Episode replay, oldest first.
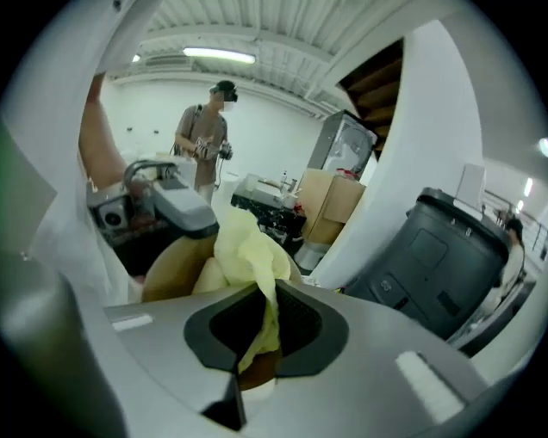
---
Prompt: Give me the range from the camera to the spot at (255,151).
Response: ~2.74 m

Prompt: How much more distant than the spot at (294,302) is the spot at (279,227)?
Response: ~0.80 m

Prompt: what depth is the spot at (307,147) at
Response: ~2.80 m

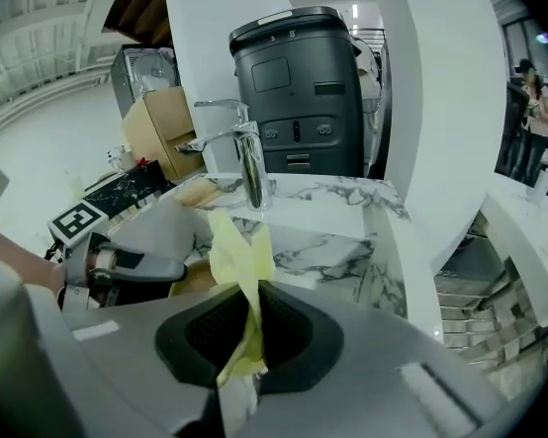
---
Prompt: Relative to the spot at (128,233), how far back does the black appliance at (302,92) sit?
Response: ~0.26 m

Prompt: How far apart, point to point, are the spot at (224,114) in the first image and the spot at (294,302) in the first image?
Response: ~3.45 m

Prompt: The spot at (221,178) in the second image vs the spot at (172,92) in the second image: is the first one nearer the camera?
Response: yes

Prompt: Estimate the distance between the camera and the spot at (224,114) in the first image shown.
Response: ~2.31 m

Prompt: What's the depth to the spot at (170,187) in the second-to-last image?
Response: ~0.09 m

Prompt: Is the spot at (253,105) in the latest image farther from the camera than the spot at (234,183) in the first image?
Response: no

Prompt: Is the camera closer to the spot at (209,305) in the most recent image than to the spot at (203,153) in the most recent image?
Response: yes

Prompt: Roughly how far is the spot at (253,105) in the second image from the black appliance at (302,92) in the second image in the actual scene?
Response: ~0.22 m

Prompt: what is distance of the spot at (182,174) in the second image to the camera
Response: ~0.70 m

